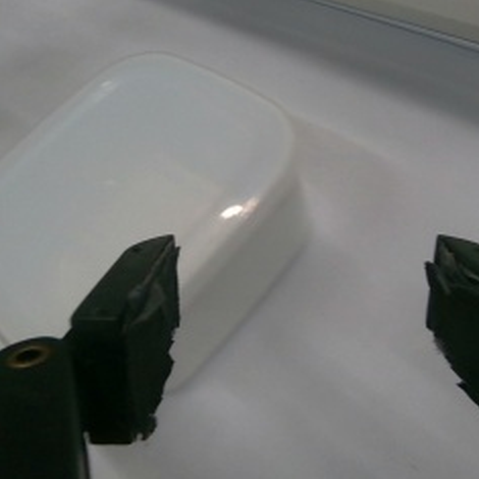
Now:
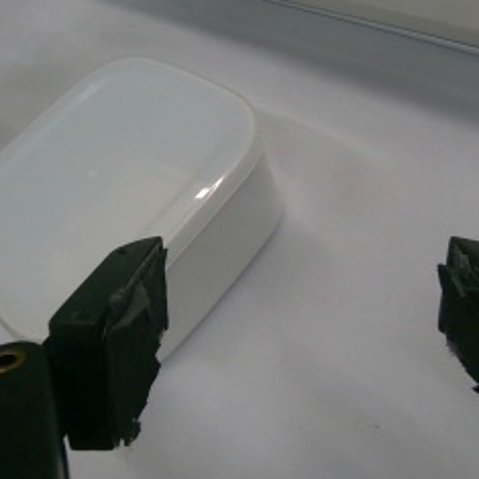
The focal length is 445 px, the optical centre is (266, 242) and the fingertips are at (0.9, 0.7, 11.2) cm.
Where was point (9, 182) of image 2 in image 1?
[18, 185]
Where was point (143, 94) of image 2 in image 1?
[166, 93]
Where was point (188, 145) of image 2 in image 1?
[217, 152]
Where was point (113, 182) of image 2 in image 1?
[132, 188]
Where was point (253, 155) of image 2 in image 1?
[289, 168]
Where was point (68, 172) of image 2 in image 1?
[83, 176]
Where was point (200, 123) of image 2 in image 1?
[231, 128]
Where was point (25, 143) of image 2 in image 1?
[37, 143]
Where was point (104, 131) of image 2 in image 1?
[123, 132]
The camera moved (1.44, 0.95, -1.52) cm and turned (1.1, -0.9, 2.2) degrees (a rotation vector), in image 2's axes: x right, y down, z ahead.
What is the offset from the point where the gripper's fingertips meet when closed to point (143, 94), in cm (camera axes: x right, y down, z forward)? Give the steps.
Match in image 1: (166, 93)
Lens distortion: small
Without the rotation = (166, 93) rotated by (-1.1, 0.9, -2.2) degrees = (168, 107)
Shift in x = 168 - 143 = 25 px
Pixels from centre = 168 - 266 = -98 px
Depth = (focal length · move right - pixels from centre · move ahead) / shift = (445 · 1.44 - (-98) · (-1.52)) / 25 = (640.8 - 148.96) / 25 = 491.84 / 25 = 19.7 cm
Right of the camera = (x - centre x) · depth / focal length = (143 - 266) · 19.7 / 445 = -5.4 cm
Down from the camera = (y - centre y) · depth / focal length = (94 - 242) · 19.7 / 445 = -6.6 cm
From the fingertips = (right, down, depth) - fingertips = (-5.4, -6.6, 19.7) - (0.9, 0.7, 11.2) = (-6.3, -7.3, 8.5) cm
Between the fingers? no
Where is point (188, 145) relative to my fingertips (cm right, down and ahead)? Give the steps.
Match in image 1: (217, 152)
Lens distortion: small
Without the rotation = (217, 152) rotated by (-1.1, 0.9, -2.2) degrees = (221, 163)
Shift in x = 221 - 188 = 33 px
Pixels from centre = 221 - 266 = -45 px
Depth = (focal length · move right - pixels from centre · move ahead) / shift = (445 · 1.44 - (-45) · (-1.52)) / 33 = (640.8 - 68.4) / 33 = 572.4 / 33 = 17.3 cm
Right of the camera = (x - centre x) · depth / focal length = (188 - 266) · 17.3 / 445 = -3.0 cm
Down from the camera = (y - centre y) · depth / focal length = (145 - 242) · 17.3 / 445 = -3.8 cm
From the fingertips = (right, down, depth) - fingertips = (-3.0, -3.8, 17.3) - (0.9, 0.7, 11.2) = (-3.9, -4.5, 6.1) cm
Between the fingers? no
